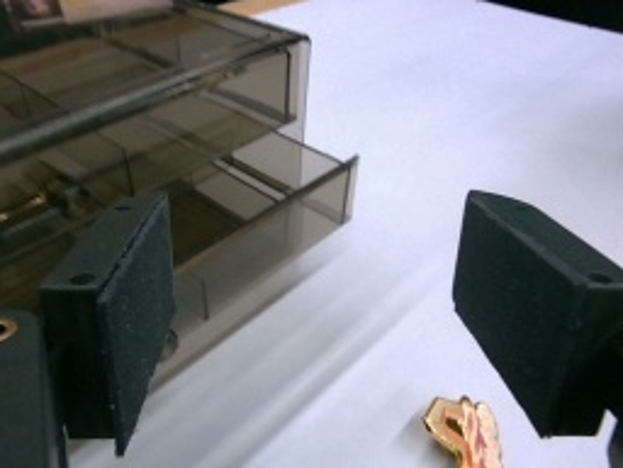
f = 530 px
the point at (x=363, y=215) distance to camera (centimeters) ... 29.0
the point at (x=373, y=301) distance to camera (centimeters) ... 23.8
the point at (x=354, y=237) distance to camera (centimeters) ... 27.4
